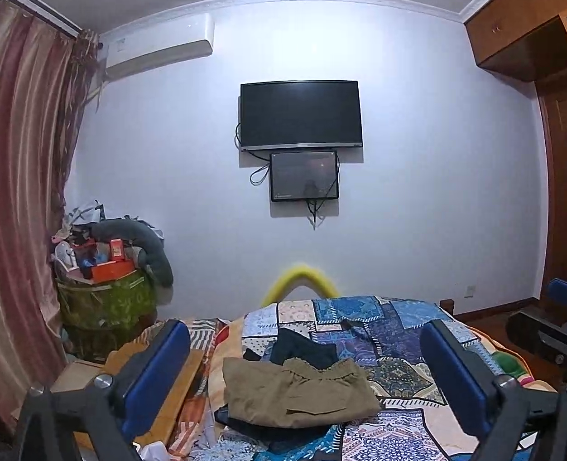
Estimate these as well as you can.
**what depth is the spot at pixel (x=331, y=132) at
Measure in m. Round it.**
1.6

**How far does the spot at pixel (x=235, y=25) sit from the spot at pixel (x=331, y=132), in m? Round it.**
1.1

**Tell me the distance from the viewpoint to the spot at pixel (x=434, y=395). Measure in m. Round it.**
0.5

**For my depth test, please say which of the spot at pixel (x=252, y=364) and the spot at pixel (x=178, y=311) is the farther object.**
spot at pixel (x=178, y=311)

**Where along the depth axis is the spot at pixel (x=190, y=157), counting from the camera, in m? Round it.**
1.7

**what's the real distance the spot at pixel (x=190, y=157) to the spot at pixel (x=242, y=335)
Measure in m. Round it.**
1.2

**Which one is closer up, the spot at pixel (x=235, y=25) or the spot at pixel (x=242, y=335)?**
spot at pixel (x=242, y=335)

